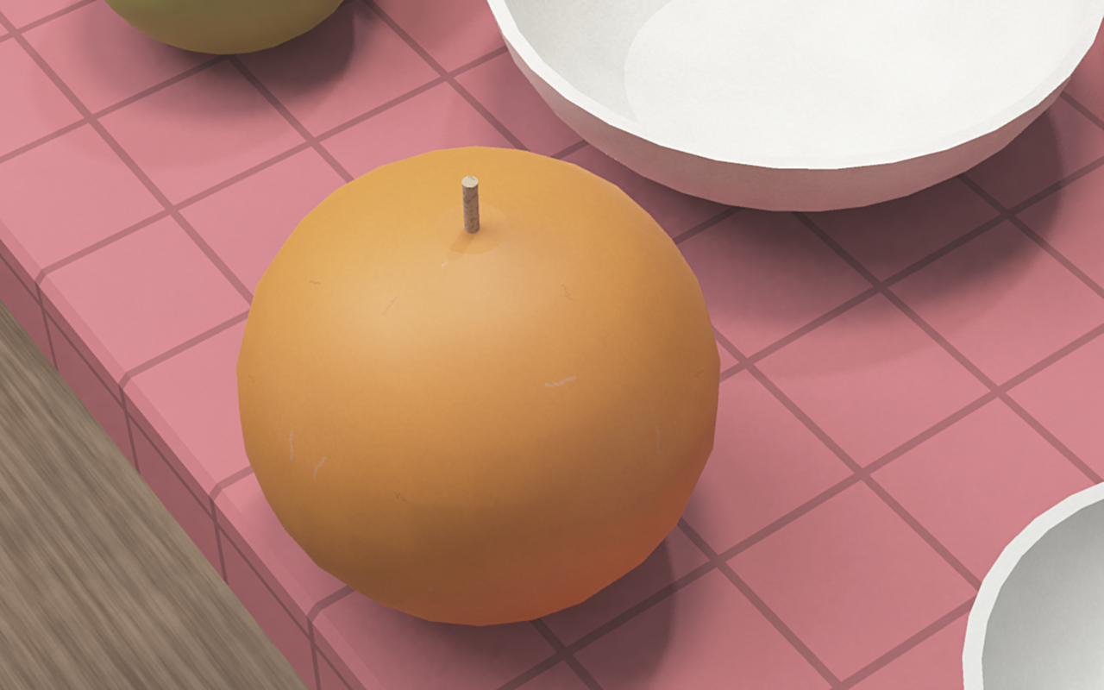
Looking at this photo, what's the depth of the surface at (45,460)? It's about 162.3 centimeters away.
Looking at this photo, what's the depth of the surface at (258,124)? It's about 52.5 centimeters away.
Looking at this photo, what's the depth of the surface at (511,312)? It's about 38.9 centimeters away.
